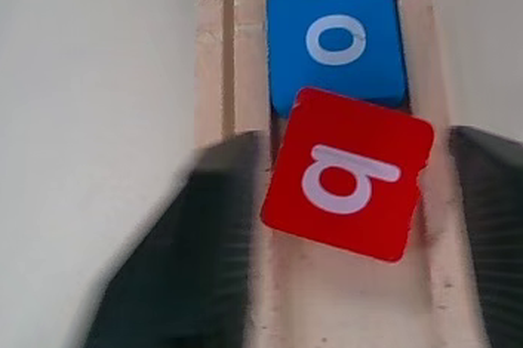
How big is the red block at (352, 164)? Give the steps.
Physical size: about 2.7 cm
Endpoints: (329, 243), (370, 104)
Size in pixels = sqrt((370 - 329)^2 + (243 - 104)^2) = 145 px
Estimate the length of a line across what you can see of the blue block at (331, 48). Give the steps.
Physical size: about 2.9 cm
Endpoints: (268, 54), (401, 42)
Size in pixels = sqrt((401 - 268)^2 + (54 - 42)^2) = 134 px
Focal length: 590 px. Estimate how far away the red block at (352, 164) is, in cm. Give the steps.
Distance = focal length * physical size / size in pixels = 590 * 2.7 / 145 = 11.0 cm
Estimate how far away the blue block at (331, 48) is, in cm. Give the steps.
Distance = focal length * physical size / size in pixels = 590 * 2.9 / 134 = 12.8 cm
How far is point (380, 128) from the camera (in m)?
0.111
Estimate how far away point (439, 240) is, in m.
0.121
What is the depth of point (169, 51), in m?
0.155
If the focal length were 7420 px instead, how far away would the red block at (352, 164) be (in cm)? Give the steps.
Distance = focal length * physical size / size in pixels = 7420 * 2.7 / 145 = 138.2 cm
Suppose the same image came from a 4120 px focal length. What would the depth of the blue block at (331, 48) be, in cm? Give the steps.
Distance = focal length * physical size / size in pixels = 4120 * 2.9 / 134 = 89.2 cm
